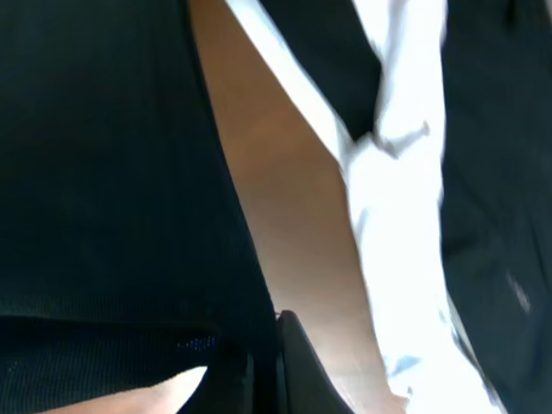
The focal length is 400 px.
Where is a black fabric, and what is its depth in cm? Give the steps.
Location: (309, 7)
Opposite edges: (300, 63), (361, 25)
Span in pixels = √((361 − 300)² + (63 − 25)²) = 72 px
Real span ≈ 6.0 cm
Distance from the camera = focal length × real span / span in pixels = 400 × 6.0 / 72 = 33.3 cm
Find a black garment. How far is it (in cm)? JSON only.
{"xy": [550, 245], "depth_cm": 33.9}
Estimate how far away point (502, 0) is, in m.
0.319
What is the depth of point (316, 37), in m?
0.348
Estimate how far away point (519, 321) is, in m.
0.352
